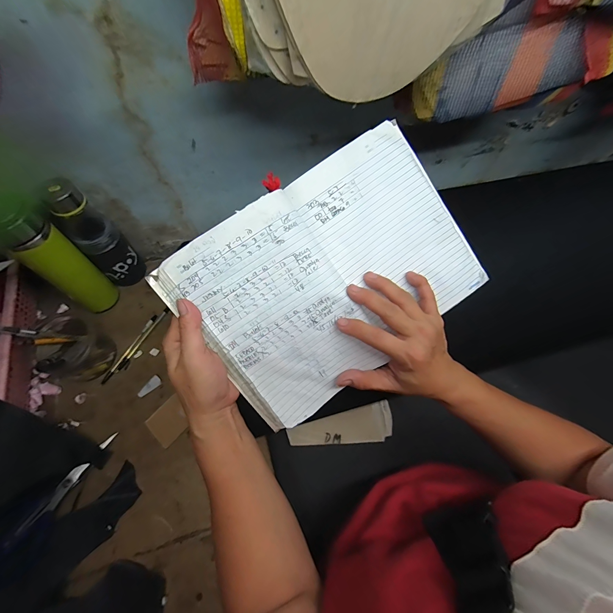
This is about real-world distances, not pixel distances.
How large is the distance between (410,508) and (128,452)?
411 millimetres

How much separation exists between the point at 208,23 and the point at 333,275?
24.9cm

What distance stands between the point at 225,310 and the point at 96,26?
32.3 centimetres

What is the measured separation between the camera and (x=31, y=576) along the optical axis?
37.5 centimetres

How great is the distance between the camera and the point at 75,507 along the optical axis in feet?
1.371

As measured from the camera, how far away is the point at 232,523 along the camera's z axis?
10.28 inches

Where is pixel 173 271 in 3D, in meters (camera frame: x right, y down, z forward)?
(-0.108, -0.029, 0.243)

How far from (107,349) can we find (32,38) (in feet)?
1.386

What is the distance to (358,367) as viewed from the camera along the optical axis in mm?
308

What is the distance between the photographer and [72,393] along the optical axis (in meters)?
0.492

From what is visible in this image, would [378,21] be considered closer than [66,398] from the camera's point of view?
Yes

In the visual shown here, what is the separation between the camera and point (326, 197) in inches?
11.18

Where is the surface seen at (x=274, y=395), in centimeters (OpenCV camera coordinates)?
(-3.0, 8.5, 28.7)

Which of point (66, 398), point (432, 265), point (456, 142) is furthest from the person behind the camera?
point (456, 142)

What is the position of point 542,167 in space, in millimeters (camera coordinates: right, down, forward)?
(575, -338, 730)

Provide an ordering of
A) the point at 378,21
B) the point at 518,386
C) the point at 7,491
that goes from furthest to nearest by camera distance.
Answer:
the point at 518,386 > the point at 7,491 > the point at 378,21

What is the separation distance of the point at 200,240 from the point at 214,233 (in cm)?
1.3

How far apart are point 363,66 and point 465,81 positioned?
0.165 meters

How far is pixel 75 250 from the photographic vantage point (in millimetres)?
466

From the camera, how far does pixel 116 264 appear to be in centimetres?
52.4

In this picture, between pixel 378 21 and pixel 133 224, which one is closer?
pixel 378 21

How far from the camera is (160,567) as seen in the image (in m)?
0.403

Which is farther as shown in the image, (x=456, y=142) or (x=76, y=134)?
(x=456, y=142)
